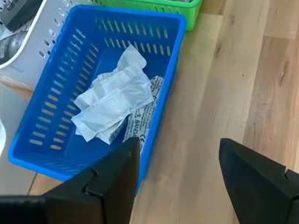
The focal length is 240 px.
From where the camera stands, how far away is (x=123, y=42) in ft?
0.801

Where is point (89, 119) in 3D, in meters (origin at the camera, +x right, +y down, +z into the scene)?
(-0.058, 0.008, 0.231)

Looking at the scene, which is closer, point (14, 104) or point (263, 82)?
point (14, 104)

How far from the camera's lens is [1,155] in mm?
194

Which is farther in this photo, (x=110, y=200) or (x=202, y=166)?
(x=202, y=166)

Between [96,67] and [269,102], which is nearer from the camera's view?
[269,102]

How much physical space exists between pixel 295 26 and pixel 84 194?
25.5 centimetres

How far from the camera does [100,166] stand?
3.02 inches

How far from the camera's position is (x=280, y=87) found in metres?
0.212

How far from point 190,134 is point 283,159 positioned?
0.081 meters

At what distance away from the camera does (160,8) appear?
21.0cm

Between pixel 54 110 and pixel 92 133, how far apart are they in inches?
1.60

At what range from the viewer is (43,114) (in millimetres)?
213

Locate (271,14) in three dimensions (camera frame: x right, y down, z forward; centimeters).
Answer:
(12.6, -10.0, 23.6)

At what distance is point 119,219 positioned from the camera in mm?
75

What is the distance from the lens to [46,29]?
202 millimetres

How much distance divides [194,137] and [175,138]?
0.058 ft

